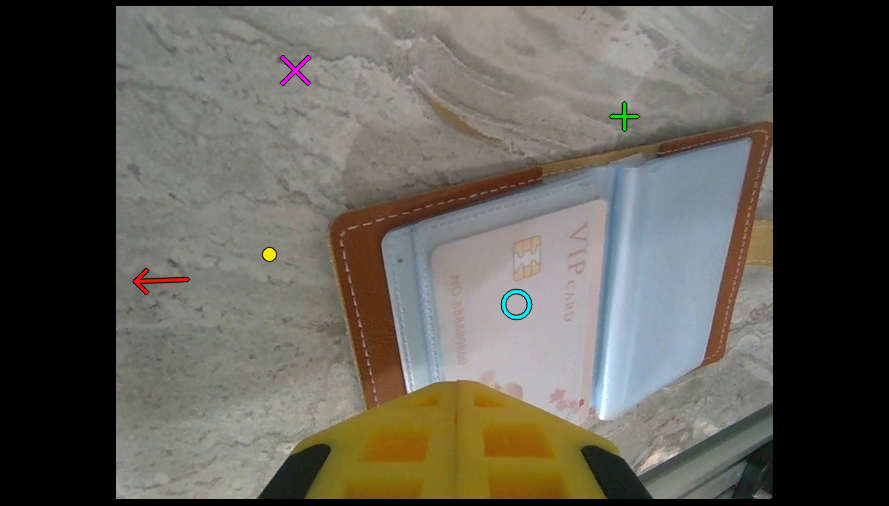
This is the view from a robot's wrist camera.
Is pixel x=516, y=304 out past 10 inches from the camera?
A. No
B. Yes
A.
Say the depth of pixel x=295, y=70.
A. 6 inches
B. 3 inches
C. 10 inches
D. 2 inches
B.
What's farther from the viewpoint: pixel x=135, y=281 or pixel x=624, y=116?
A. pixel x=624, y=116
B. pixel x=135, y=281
A.
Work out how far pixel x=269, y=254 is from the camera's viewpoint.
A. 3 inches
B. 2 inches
A.
